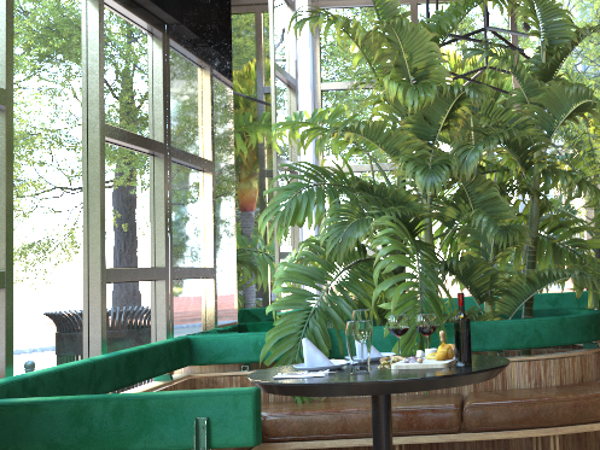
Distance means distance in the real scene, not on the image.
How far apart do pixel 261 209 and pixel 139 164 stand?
1.08 m

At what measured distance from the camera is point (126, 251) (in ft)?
19.1

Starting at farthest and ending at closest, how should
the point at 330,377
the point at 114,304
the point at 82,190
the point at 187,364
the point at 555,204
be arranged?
the point at 555,204 → the point at 187,364 → the point at 114,304 → the point at 82,190 → the point at 330,377

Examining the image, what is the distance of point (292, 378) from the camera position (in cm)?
438

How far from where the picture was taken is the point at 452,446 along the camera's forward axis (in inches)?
232

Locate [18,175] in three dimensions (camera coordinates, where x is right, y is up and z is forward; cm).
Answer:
(-112, 21, 462)

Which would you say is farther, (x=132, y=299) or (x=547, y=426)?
(x=132, y=299)

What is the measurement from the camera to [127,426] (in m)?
3.25

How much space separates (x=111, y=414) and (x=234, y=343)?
113 inches

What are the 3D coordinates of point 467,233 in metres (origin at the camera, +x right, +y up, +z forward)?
(1.01, -0.06, 6.43)

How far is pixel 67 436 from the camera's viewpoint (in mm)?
3283

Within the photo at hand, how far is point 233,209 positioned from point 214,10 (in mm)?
1163

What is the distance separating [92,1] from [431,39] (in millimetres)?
2508

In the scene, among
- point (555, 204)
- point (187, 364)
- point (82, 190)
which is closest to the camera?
point (82, 190)

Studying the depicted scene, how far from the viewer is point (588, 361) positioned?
19.7 ft

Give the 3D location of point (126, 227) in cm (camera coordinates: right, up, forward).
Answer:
(-88, 0, 583)

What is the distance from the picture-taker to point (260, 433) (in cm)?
322

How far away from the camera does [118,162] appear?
18.9 ft

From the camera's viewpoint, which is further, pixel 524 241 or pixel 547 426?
pixel 524 241

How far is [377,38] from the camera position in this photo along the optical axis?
6.57m

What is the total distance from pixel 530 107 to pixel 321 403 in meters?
2.23

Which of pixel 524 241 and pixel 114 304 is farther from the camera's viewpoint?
pixel 524 241

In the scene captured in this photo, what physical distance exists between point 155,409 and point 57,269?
6.17 feet
